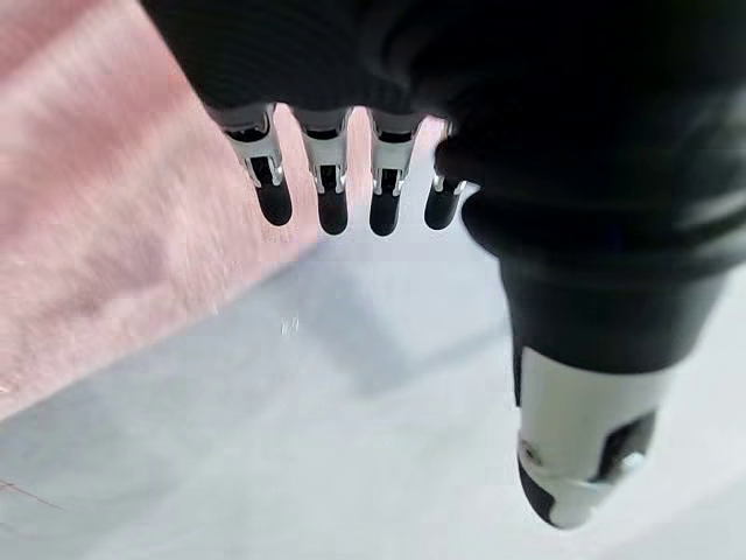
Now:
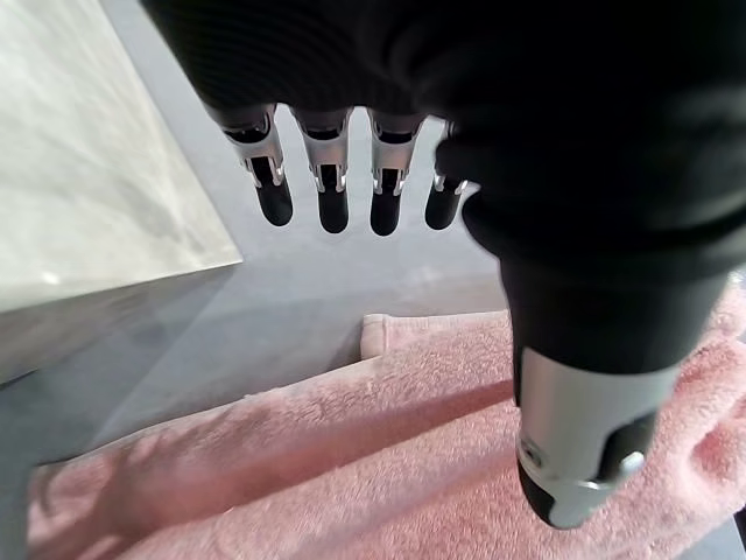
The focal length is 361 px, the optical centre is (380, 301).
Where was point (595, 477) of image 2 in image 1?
on the gripper
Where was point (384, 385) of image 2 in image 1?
hidden
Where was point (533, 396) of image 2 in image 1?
on the gripper
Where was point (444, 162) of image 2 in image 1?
on the gripper
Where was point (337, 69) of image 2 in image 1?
on the gripper
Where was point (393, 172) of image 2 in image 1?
on the gripper
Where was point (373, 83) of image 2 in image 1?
on the gripper
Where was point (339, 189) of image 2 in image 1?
on the gripper
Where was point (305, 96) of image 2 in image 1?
on the gripper
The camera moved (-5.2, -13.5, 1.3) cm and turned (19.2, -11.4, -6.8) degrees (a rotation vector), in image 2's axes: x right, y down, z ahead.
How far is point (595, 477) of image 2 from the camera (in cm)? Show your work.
In image 1: it moves with the camera, so can't triangulate
Depth by eye ≈ 8.2 cm
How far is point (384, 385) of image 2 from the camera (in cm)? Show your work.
In image 1: hidden, so can't triangulate
Depth by eye ≈ 23.6 cm
